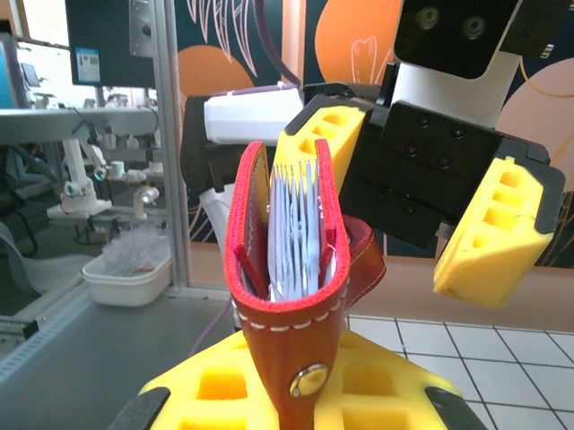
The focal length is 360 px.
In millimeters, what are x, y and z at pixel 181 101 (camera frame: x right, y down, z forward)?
(-218, -243, 730)

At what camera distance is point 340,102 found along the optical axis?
0.556 ft

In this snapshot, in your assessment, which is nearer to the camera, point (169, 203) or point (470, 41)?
point (470, 41)

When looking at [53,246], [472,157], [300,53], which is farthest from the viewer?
[53,246]

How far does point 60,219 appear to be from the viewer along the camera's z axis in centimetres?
123.4

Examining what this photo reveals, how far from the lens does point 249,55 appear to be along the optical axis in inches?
27.06

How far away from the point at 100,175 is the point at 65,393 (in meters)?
0.839

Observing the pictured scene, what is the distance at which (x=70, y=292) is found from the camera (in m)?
0.815

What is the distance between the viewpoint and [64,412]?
0.513m

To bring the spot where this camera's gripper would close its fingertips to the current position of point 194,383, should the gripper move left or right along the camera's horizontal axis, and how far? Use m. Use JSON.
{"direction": "left", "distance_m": 0.021}

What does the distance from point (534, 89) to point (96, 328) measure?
95.7 centimetres

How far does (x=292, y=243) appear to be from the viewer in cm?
7.4

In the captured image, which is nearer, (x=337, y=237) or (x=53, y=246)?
(x=337, y=237)

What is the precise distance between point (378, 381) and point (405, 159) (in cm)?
13.7

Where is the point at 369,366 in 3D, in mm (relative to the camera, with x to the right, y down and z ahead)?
(17, 30, 71)

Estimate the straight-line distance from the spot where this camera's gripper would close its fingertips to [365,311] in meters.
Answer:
0.733

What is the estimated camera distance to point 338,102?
169mm

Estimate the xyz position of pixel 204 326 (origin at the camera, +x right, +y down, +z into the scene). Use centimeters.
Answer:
(-16.7, 21.8, 71.4)

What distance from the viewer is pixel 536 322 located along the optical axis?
0.757m

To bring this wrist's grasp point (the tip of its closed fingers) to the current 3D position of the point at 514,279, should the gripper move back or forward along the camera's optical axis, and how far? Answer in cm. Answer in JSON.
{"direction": "forward", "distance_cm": 2.6}

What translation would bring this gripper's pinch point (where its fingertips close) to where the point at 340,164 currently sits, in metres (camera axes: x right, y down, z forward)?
(0.021, -0.058, 0.061)

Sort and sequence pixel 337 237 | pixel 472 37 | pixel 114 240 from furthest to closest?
1. pixel 114 240
2. pixel 472 37
3. pixel 337 237

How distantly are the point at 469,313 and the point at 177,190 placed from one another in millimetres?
697

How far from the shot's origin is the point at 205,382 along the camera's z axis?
0.071 metres

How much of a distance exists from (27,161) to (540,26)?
4.230 m

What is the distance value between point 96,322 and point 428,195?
73.8 centimetres

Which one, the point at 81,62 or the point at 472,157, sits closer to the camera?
the point at 472,157
